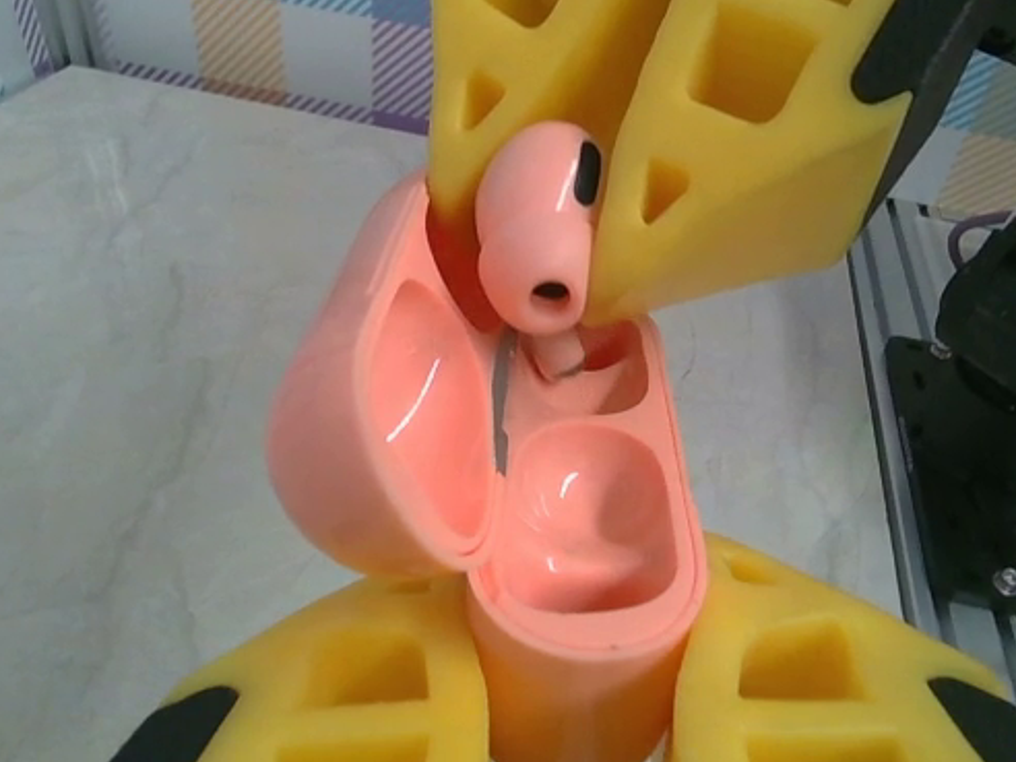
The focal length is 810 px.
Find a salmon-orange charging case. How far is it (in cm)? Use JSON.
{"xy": [579, 548], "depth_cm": 7.8}
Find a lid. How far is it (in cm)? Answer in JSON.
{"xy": [383, 445], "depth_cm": 5.8}
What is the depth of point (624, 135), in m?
0.081
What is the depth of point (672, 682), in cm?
6.7
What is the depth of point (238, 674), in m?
0.063
